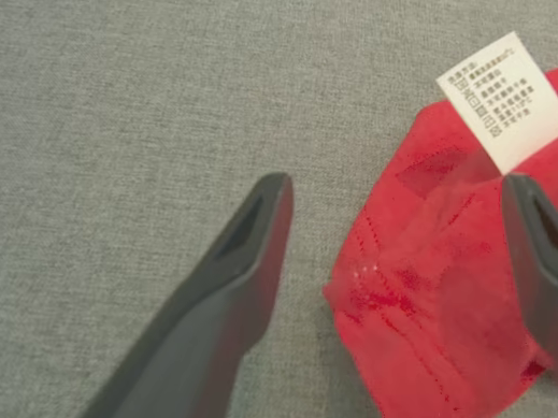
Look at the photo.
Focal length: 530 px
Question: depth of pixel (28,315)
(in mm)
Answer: 161 mm or so.

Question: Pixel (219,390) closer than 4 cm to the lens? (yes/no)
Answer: no

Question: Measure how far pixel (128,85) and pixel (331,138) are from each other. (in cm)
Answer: 7.7 cm

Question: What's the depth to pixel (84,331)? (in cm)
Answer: It's about 15.9 cm away.

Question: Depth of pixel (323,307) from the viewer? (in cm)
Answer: Somewhere near 16.0 cm.

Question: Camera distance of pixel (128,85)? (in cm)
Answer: It's about 20.3 cm away.

